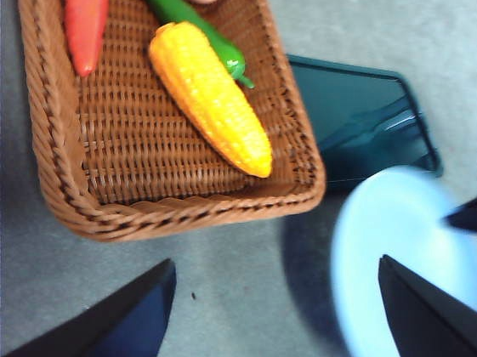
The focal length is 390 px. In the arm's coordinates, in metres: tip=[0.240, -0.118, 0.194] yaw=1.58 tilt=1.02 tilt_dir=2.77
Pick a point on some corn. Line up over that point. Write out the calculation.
Corn: at (213, 98)
Spot straight below the gripper: (138, 344)
Offset right in the image ≈ 0.009 m
Offset up in the image ≈ 0.166 m
Image right, in the arm's axes = (cos(yaw), sin(yaw)) = (cos(1.58), sin(1.58)) = (-0.009, 1.000)
Image up, in the arm's axes = (-sin(yaw), cos(yaw)) = (-1.000, -0.009)
Move = offset right · image right + offset up · image up = 0.009 · (-0.009, 1.000) + 0.166 · (-1.000, -0.009) = (-0.166, 0.008) m
Goal = tip + move = (0.240, -0.118) + (-0.166, 0.008) = (0.074, -0.110) m
Length of the move = √((-0.166)² + 0.008²) = 0.166 m
Lined up to begin with (within 0.02 m)? 0.166 ≥ 0.02, so no
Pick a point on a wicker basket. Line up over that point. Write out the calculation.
Wicker basket: at (51, 140)
Spot straight below the gripper: (138, 344)
Offset right in the image ≈ -0.081 m
Offset up in the image ≈ 0.087 m
Image right, in the arm's axes = (cos(yaw), sin(yaw)) = (cos(1.58), sin(1.58)) = (-0.009, 1.000)
Image up, in the arm's axes = (-sin(yaw), cos(yaw)) = (-1.000, -0.009)
Move = offset right · image right + offset up · image up = -0.081 · (-0.009, 1.000) + 0.087 · (-1.000, -0.009) = (-0.086, -0.082) m
Goal = tip + move = (0.240, -0.118) + (-0.086, -0.082) = (0.154, -0.200) m
Length of the move = √((-0.086)² + (-0.082)²) = 0.119 m
Lined up to begin with (within 0.02 m)? 0.119 ≥ 0.02, so no
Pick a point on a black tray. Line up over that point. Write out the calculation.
Black tray: at (357, 115)
Spot straight below the gripper: (138, 344)
Offset right in the image ≈ 0.212 m
Offset up in the image ≈ 0.275 m
Image right, in the arm's axes = (cos(yaw), sin(yaw)) = (cos(1.58), sin(1.58)) = (-0.009, 1.000)
Image up, in the arm's axes = (-sin(yaw), cos(yaw)) = (-1.000, -0.009)
Move = offset right · image right + offset up · image up = 0.212 · (-0.009, 1.000) + 0.275 · (-1.000, -0.009) = (-0.277, 0.210) m
Goal = tip + move = (0.240, -0.118) + (-0.277, 0.210) = (-0.037, 0.092) m
Length of the move = √((-0.277)² + 0.210²) = 0.348 m
Lined up to begin with (within 0.02 m)? 0.348 ≥ 0.02, so no
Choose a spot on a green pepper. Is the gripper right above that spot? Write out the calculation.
Green pepper: at (183, 14)
Spot straight below the gripper: (138, 344)
Offset right in the image ≈ -0.024 m, ignoring height (the point only appears right of the landing spot because of the viewpoint)
Offset up in the image ≈ 0.255 m
Image right, in the arm's axes = (cos(yaw), sin(yaw)) = (cos(1.58), sin(1.58)) = (-0.009, 1.000)
Image up, in the arm's axes = (-sin(yaw), cos(yaw)) = (-1.000, -0.009)
Move = offset right · image right + offset up · image up = -0.024 · (-0.009, 1.000) + 0.255 · (-1.000, -0.009) = (-0.255, -0.026) m
Goal = tip + move = (0.240, -0.118) + (-0.255, -0.026) = (-0.015, -0.144) m
Length of the move = √((-0.255)² + (-0.026)²) = 0.256 m
Lined up (within 0.02 m)? 0.256 ≥ 0.02, so no
